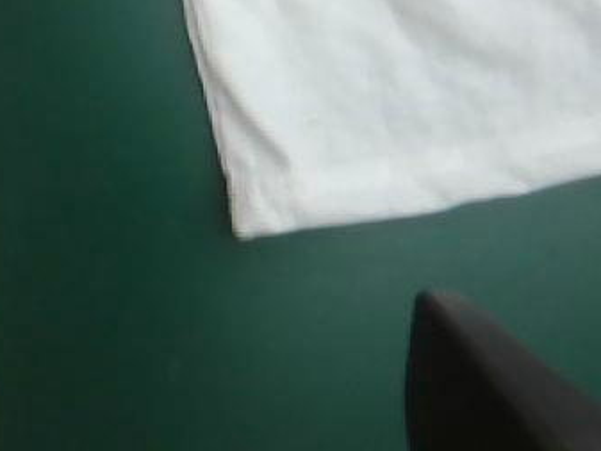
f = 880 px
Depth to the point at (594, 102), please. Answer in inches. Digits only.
11.4
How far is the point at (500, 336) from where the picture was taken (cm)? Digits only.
10.9
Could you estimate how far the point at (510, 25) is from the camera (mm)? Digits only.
284
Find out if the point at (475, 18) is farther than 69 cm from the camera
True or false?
false
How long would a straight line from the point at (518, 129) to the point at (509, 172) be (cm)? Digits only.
1.4
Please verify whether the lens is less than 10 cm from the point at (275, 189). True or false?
false
